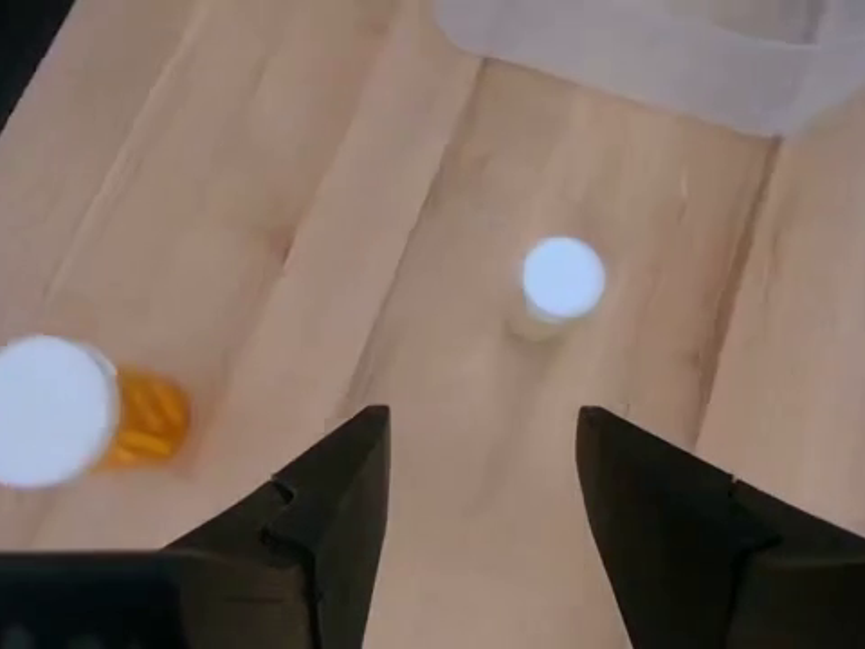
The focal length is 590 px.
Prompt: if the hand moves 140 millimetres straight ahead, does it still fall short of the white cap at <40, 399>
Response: no

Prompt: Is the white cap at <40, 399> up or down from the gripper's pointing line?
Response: Move the gripper down.

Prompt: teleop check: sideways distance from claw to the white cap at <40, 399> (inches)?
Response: My estimate is 5.2 inches left.

